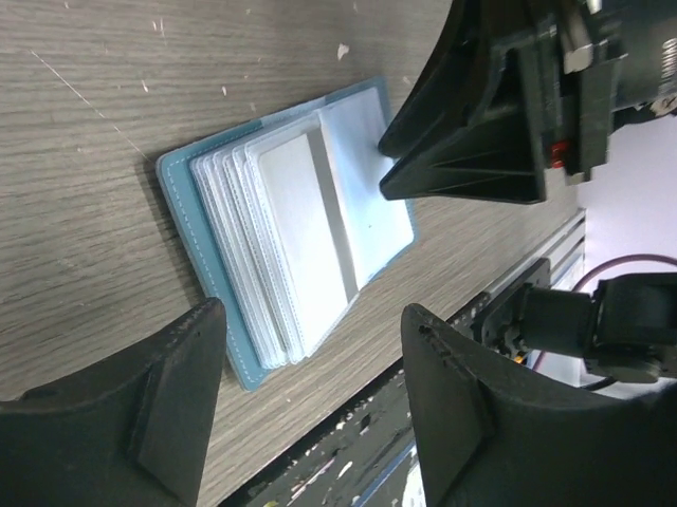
How far back from the lens is the point at x=262, y=216 in centimetres?
=> 17.3 centimetres
Of the point at x=262, y=243 and the point at x=300, y=42, which is a longer way from the camera?
=> the point at x=300, y=42
Estimate the distance that separates the point at x=251, y=273 and the point at x=300, y=42. I need it in centimetres.
=> 11.3 centimetres
How far off is the point at x=316, y=81 from whoever took this picture in centimetres?
=> 22.4 centimetres
How far is the point at x=262, y=216 away from the point at x=217, y=357 in centimetres?
=> 5.9 centimetres
How far off is the point at x=262, y=243 from the point at x=606, y=206 in centimetres?
=> 65.5 centimetres
Which one is farther, camera-wise: the point at x=606, y=206 or the point at x=217, y=357?
=> the point at x=606, y=206
